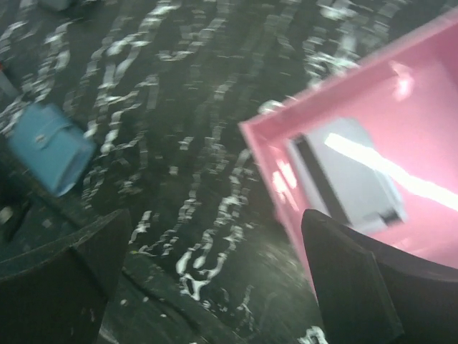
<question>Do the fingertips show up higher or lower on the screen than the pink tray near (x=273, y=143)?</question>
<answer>lower</answer>
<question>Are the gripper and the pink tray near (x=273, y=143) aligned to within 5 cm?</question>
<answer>no</answer>
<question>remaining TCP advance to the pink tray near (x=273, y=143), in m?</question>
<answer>around 0.133 m</answer>
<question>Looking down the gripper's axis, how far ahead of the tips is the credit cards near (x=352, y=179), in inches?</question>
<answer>around 3.2 in</answer>
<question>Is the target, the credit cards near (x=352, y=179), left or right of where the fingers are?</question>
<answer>right</answer>
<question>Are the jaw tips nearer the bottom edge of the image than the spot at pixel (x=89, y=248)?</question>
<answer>no</answer>
